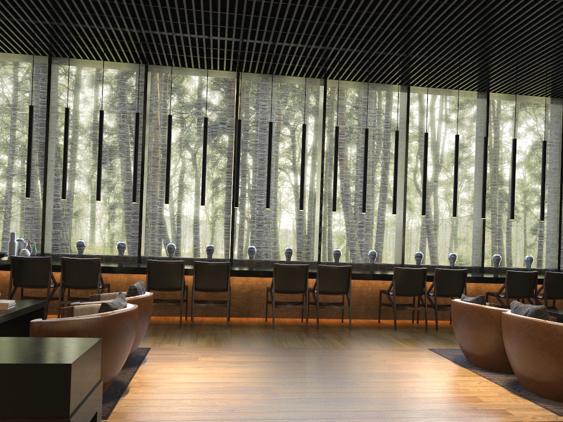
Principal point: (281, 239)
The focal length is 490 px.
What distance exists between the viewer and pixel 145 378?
3762 mm

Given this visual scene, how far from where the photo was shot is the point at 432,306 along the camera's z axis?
21.6 ft

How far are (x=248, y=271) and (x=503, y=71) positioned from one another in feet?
17.1

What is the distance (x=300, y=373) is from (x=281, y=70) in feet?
18.2

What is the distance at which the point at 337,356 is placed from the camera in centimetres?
473

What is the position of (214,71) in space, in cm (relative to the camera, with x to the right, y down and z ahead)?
(-113, -282, 817)

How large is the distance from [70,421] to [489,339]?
351 cm

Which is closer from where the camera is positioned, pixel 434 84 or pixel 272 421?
pixel 272 421

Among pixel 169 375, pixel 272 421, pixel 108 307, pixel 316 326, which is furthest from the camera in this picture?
pixel 316 326

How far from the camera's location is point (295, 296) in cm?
707

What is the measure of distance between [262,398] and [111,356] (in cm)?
106

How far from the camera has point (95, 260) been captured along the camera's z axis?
5935 millimetres

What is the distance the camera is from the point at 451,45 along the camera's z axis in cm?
693

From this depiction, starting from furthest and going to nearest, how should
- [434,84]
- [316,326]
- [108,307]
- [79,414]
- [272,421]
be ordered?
[434,84], [316,326], [108,307], [272,421], [79,414]

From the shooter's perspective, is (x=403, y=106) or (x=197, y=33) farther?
(x=403, y=106)

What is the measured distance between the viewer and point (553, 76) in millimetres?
7830

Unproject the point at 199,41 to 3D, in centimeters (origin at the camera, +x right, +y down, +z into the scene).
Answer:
(-127, -307, 754)

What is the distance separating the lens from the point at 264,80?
8527 mm

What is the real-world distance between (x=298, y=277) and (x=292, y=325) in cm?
67

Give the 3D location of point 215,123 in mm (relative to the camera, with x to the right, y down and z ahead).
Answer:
(-1104, -1959, 8181)

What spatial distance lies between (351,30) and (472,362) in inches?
175

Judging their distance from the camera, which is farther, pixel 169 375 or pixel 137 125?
pixel 137 125

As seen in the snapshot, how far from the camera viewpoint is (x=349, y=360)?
4.61 meters
